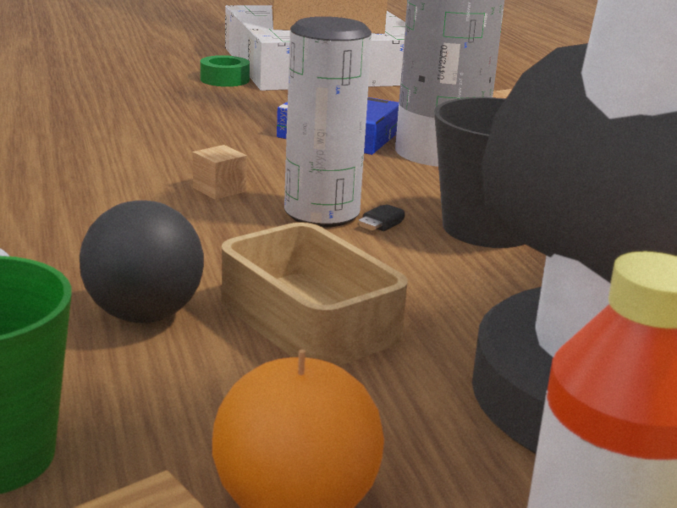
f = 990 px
| est. distance the block seen at <219, 172> to the plug seen at <382, 218> | 12.4 cm |
| farther from viewpoint the plug seen at <382, 218> vs the spot at <370, 14> | The spot at <370, 14> |
| farther object (the block seen at <219, 172> | the spot at <641, 71>) | The block seen at <219, 172> |
| proximity winner the spot at <263, 387> vs the can seen at <326, 119> | The spot at <263, 387> |
| the spot at <56, 77> observed depth | 98.1 cm |
| the spot at <96, 254> depth value | 51.4 cm |
